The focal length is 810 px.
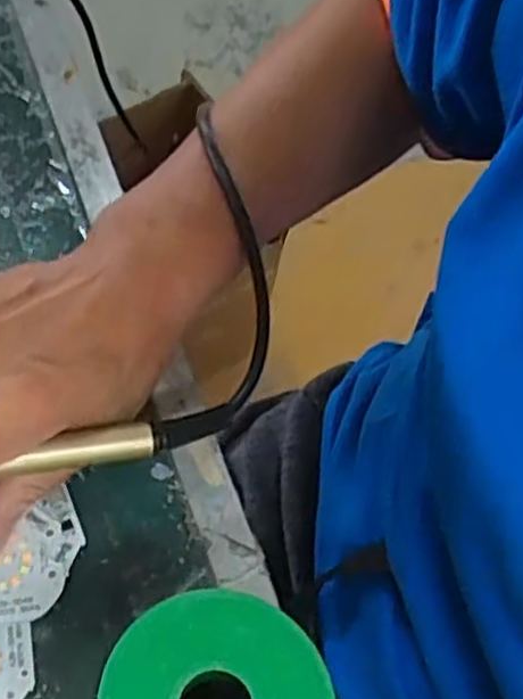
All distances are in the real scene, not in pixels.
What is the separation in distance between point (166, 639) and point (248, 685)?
0.027 meters

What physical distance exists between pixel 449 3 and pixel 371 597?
9.97 inches

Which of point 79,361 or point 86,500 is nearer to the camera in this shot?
point 79,361

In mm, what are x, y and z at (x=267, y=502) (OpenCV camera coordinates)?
(3, 92, 483)

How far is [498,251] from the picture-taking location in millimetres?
277

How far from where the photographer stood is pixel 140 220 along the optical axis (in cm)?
30.7

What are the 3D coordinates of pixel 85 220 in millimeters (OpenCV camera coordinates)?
(-84, -61, 384)

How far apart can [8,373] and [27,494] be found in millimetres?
58

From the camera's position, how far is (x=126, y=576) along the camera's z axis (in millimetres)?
311

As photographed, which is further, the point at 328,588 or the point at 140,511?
the point at 328,588

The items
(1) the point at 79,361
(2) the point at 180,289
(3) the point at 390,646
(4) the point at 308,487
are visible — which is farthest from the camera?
(4) the point at 308,487

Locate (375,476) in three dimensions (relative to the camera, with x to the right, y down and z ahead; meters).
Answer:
(0.056, 0.064, 0.409)

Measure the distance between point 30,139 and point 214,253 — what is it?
0.151 metres

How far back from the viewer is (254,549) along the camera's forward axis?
12.58 inches

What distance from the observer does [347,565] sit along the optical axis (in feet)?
1.323

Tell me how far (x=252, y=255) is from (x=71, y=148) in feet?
0.470

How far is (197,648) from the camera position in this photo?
23.5 centimetres

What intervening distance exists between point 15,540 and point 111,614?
0.047m

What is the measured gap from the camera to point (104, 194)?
1.277 ft

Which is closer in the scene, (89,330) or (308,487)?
(89,330)

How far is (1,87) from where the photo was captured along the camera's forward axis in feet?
1.353

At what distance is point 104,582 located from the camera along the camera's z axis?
30.8 cm

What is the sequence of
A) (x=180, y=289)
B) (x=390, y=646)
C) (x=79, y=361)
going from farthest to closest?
1. (x=390, y=646)
2. (x=180, y=289)
3. (x=79, y=361)
